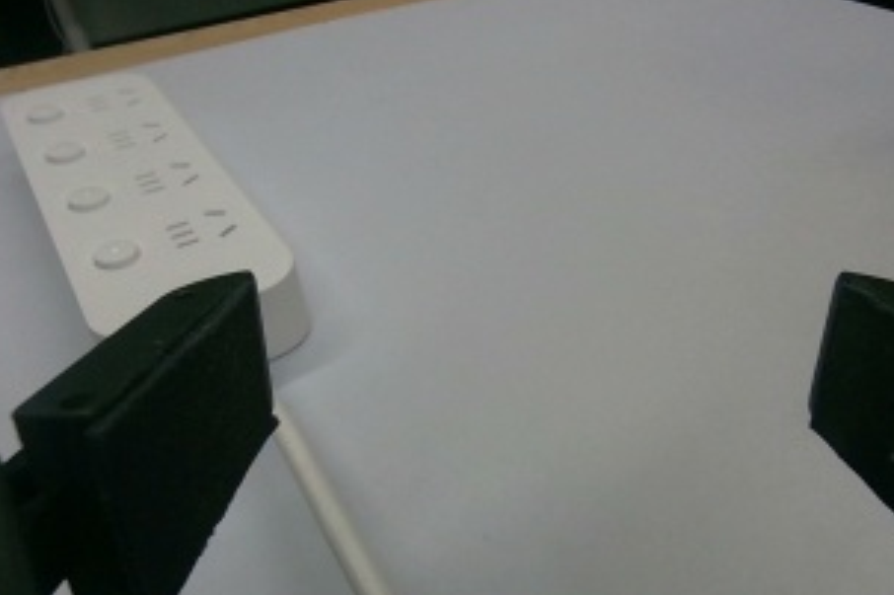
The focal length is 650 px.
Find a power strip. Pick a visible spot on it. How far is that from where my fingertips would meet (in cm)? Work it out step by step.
Where the fingertips would meet: at (552, 343), depth ≈ 11.2 cm
Power strip: at (155, 226), depth ≈ 23.3 cm
Forward = object depth - fingertip depth = 23.3 - 11.2 = 12.1 cm
Right of the fingertips ≈ -13.4 cm
Down from the fingertips ≈ -4.0 cm
Straight-line distance = √(forward² + right² + down²) = √(12.1² + (-13.4)² + (-4.0)²) = 18.5 cm
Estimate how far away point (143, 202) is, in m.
0.24
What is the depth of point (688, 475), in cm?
20.2
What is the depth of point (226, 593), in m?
0.17
